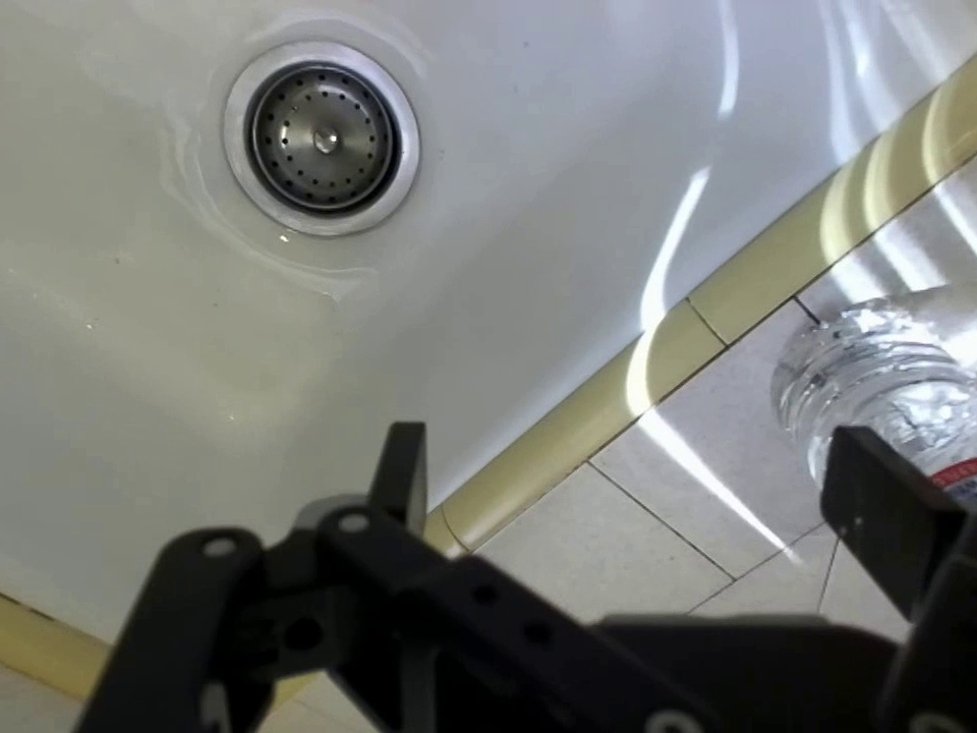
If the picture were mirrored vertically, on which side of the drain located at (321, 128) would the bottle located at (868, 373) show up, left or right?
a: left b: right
b
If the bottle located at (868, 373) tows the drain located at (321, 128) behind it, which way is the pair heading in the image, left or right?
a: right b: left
a
